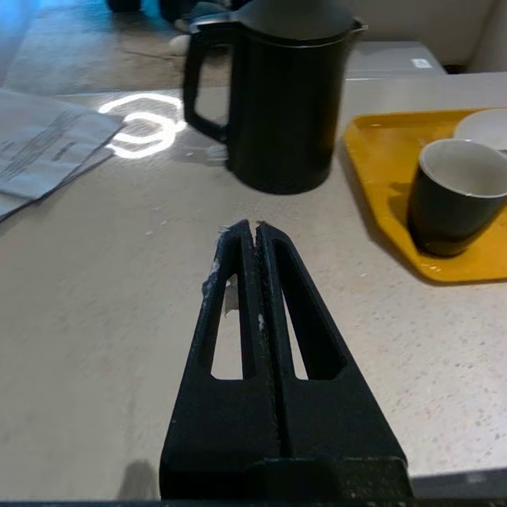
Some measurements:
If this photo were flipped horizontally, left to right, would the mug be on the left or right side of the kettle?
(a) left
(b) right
(a)
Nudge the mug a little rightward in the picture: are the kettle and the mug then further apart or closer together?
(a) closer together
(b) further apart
(b)
